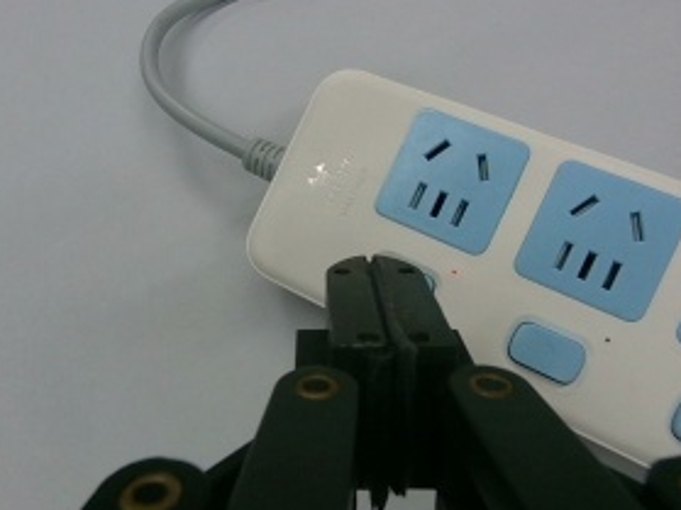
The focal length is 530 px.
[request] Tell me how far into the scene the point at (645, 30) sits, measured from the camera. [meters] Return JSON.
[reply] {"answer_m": 0.211}
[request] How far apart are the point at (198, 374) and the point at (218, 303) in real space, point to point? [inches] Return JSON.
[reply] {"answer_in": 1.0}
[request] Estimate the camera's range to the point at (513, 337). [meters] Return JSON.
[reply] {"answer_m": 0.144}
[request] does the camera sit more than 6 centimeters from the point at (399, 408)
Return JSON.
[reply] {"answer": true}
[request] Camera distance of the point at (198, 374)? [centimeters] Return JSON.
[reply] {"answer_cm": 18.5}
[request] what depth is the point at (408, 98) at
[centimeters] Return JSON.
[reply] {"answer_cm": 16.1}
